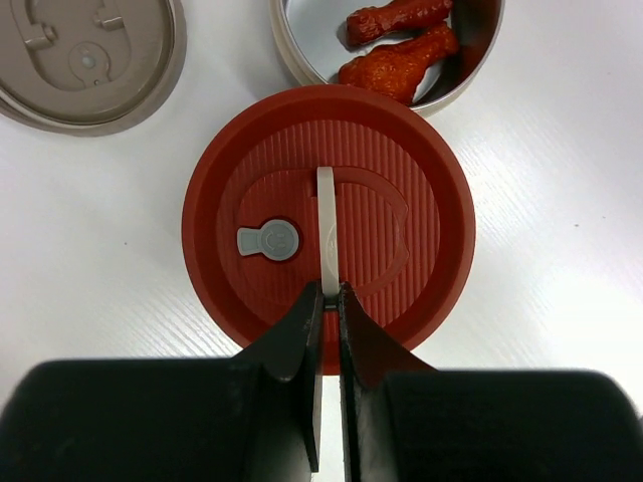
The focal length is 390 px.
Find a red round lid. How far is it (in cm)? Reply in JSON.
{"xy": [403, 196], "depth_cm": 15.5}
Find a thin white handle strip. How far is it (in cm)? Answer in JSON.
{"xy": [327, 213], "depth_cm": 13.4}
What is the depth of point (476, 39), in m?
0.203
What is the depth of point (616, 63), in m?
0.256
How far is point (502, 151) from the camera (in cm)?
25.3
